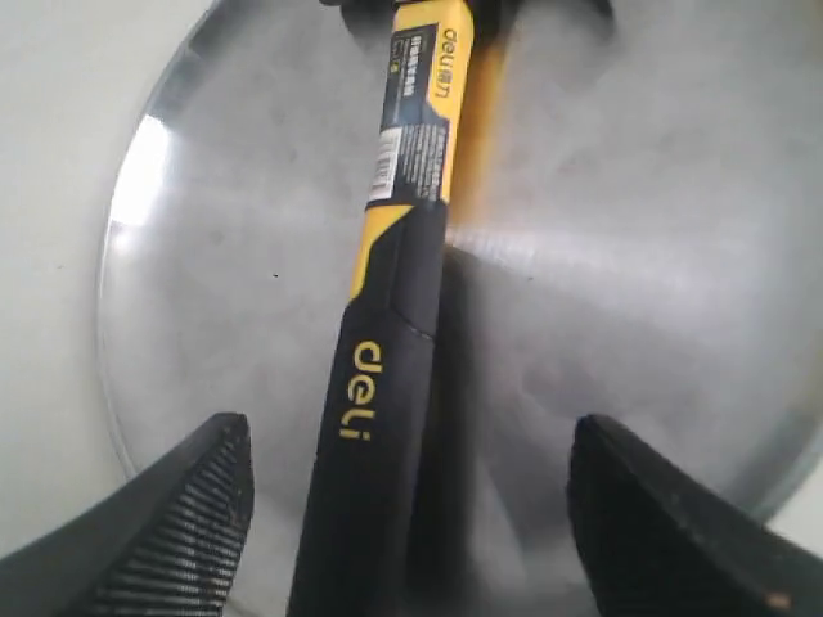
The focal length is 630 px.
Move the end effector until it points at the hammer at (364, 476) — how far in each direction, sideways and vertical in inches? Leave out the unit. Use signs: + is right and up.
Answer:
-0.5, -1.1
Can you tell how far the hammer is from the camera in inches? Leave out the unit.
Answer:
6.4
